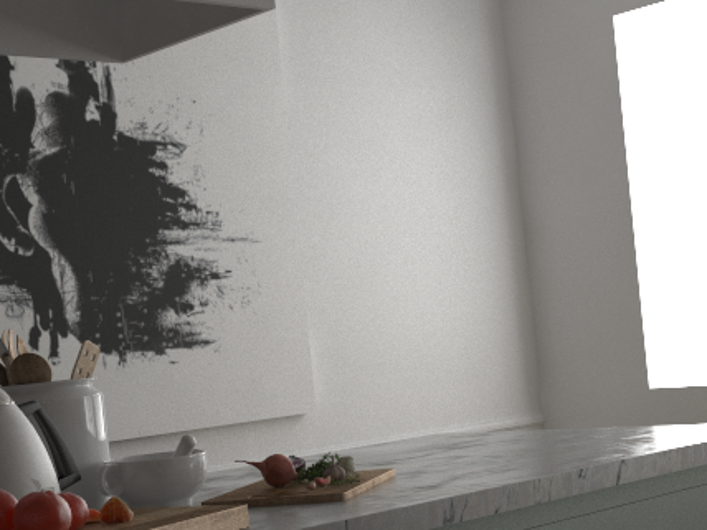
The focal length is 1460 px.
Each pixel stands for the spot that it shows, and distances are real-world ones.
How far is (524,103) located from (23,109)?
211cm

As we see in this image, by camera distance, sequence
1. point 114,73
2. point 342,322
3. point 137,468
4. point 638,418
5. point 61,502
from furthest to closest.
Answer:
1. point 638,418
2. point 342,322
3. point 114,73
4. point 137,468
5. point 61,502

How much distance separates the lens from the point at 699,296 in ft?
17.5

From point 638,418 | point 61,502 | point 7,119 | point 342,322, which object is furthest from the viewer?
point 638,418

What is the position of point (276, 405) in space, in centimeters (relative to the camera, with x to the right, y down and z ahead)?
(-23, 42, 434)

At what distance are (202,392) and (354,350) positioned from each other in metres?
0.68

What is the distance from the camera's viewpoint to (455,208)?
5.09 meters

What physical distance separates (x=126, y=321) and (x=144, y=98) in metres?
0.63

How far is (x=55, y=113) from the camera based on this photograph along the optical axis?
12.8ft

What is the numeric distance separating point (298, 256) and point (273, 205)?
0.58 ft

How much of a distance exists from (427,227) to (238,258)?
90 cm

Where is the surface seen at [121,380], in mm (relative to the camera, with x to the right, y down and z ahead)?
(-632, 314, 3949)

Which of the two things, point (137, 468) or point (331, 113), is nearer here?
point (137, 468)

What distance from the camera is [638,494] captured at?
2447 mm

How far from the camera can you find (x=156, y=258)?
13.4 ft

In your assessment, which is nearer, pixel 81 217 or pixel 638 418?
pixel 81 217

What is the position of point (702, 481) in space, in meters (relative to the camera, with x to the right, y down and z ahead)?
(0.61, 0.38, 2.59)

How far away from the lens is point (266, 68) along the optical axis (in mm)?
4473

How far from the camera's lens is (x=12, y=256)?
3.75m

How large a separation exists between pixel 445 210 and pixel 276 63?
883 mm

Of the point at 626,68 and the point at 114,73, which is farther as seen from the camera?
the point at 626,68

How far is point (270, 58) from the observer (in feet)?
14.7

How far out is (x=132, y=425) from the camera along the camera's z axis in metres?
3.96
